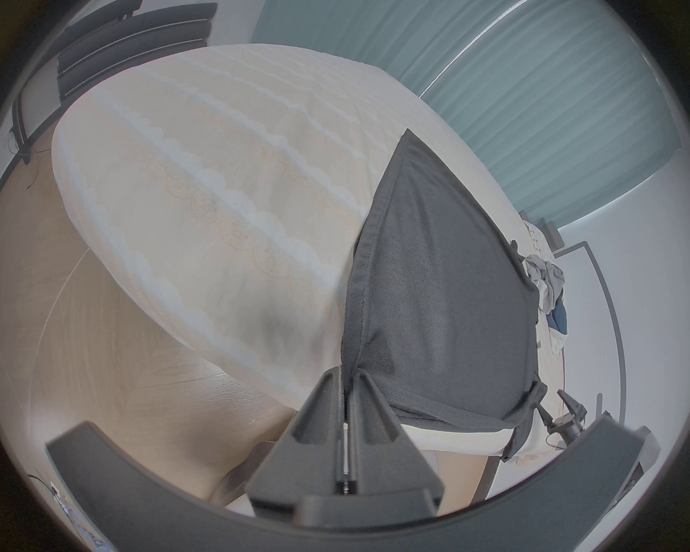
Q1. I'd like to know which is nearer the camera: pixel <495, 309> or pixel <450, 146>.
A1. Pixel <495, 309>.

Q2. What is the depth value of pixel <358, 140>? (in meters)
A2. Around 0.218 metres.

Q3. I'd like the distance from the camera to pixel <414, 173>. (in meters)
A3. Around 0.251 metres.

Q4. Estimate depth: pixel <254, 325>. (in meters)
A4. Around 0.101 metres.

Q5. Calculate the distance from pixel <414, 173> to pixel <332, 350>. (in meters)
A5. Around 0.268 metres.

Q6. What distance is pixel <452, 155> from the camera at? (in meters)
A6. Around 0.468 metres.

